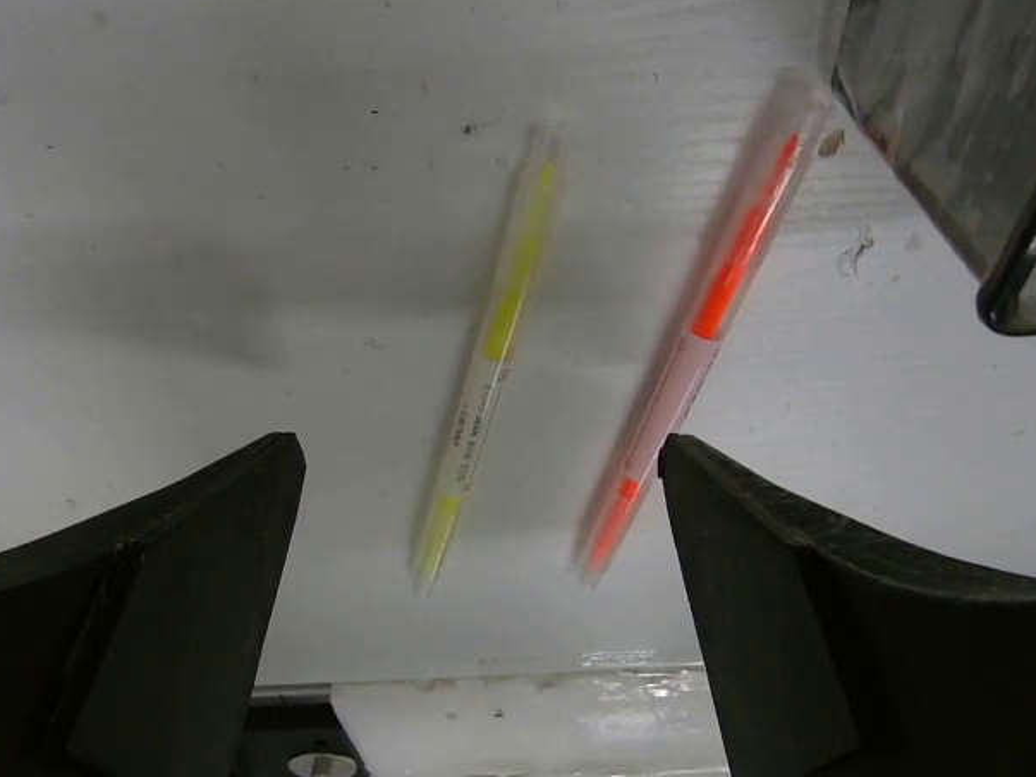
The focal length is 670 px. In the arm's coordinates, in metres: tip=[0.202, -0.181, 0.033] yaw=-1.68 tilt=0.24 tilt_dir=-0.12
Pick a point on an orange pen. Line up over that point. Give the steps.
Orange pen: at (794, 119)
Spot straight below the gripper: (482, 383)
Gap right in the picture: about 0.060 m
Gap up in the picture: about 0.065 m
Picture right, in the arm's axes = (cos(yaw), sin(yaw)) = (cos(-1.68), sin(-1.68)) = (-0.109, -0.994)
Picture up, in the arm's axes = (-sin(yaw), cos(yaw)) = (0.994, -0.109)
Move = gap right * picture right + gap up * picture up = 0.060 * (-0.109, -0.994) + 0.065 * (0.994, -0.109) = (0.058, -0.067) m
New position = tip + move = (0.202, -0.181) + (0.058, -0.067) = (0.260, -0.248) m
Distance to move = sqrt(0.058^2 + (-0.067)^2) = 0.089 m
Lined up to begin with (within 0.02 m)? 0.089 >= 0.02, so no
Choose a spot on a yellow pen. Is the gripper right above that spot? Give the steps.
Yellow pen: at (538, 184)
Spot straight below the gripper: (482, 383)
Gap right in the picture: about 0.012 m
Gap up in the picture: about 0.052 m
Picture right, in the arm's axes = (cos(yaw), sin(yaw)) = (cos(-1.68), sin(-1.68)) = (-0.109, -0.994)
Picture up, in the arm's axes = (-sin(yaw), cos(yaw)) = (0.994, -0.109)
Move = gap right * picture right + gap up * picture up = 0.012 * (-0.109, -0.994) + 0.052 * (0.994, -0.109) = (0.050, -0.018) m
New position = tip + move = (0.202, -0.181) + (0.050, -0.018) = (0.252, -0.199) m
Distance to move = sqrt(0.050^2 + (-0.018)^2) = 0.053 m
Lined up (within 0.02 m)? 0.053 >= 0.02, so no
